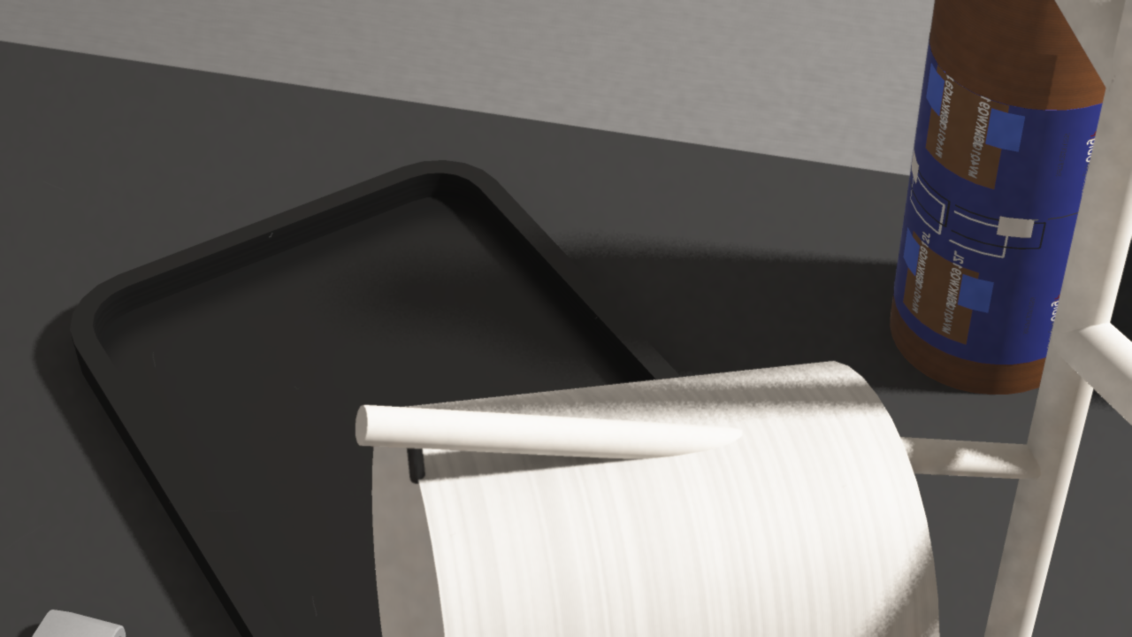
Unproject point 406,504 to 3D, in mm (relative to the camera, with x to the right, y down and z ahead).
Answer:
(-27, 32, 323)

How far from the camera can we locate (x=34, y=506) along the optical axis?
63.2cm

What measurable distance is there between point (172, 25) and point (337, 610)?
1.974 metres

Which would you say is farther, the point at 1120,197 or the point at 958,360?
the point at 958,360

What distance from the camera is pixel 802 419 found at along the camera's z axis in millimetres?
327

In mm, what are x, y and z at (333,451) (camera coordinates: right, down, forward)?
(-79, 45, 644)

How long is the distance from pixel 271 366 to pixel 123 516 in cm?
7.9

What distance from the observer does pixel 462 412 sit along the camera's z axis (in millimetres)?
303

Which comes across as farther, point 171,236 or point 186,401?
point 171,236

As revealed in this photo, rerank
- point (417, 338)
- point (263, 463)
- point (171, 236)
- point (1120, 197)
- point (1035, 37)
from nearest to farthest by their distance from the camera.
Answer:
point (1120, 197) < point (1035, 37) < point (263, 463) < point (417, 338) < point (171, 236)

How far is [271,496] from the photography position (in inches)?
24.80

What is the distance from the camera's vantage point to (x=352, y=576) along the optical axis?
0.604 meters

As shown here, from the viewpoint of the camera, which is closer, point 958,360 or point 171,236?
point 958,360

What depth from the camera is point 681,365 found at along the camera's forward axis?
2.220 ft

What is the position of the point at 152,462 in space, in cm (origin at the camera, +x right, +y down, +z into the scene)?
(-13.7, 4.8, 62.6)

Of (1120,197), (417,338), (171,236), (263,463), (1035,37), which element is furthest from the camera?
(171,236)

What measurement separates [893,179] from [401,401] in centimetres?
22.6

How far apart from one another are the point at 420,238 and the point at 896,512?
42.7 centimetres

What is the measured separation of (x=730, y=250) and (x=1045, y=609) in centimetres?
19.4

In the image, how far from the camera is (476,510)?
0.305 metres

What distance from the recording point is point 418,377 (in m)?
0.670

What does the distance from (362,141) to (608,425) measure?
480 millimetres

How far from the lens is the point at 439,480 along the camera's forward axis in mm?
308
